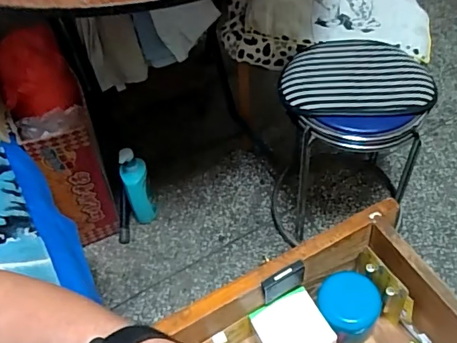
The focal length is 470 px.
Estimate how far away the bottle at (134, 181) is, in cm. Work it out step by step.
Edge pixels: (128, 147), (144, 224)
Actual span: about 20.5 cm
Span in the image = sqrt((144 - 128)^2 + (224 - 147)^2) = 79 px
Depth = focal length * actual span / span in the image = 470 * 20.5 / 79 = 122.0 cm
